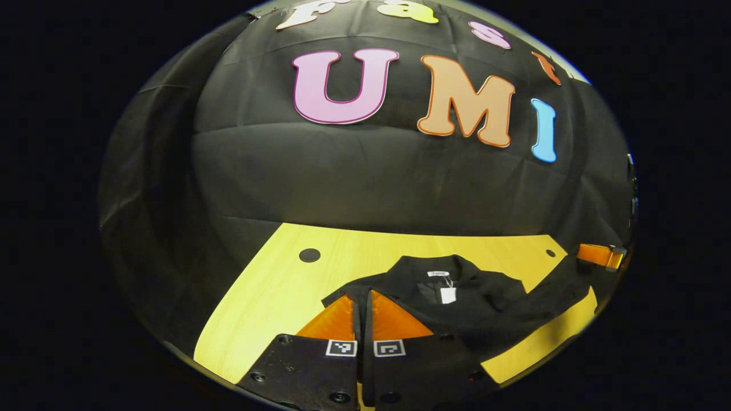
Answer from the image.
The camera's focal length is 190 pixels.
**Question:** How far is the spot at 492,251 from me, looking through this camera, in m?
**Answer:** Looks like 0.43 metres.

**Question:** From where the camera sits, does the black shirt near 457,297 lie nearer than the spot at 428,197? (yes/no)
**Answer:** Yes.

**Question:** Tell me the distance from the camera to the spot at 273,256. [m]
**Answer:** It's about 0.38 metres away.

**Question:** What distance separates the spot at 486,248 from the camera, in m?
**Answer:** It's roughly 0.44 metres from the lens.

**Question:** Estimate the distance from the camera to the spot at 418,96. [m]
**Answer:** Looks like 0.36 metres.

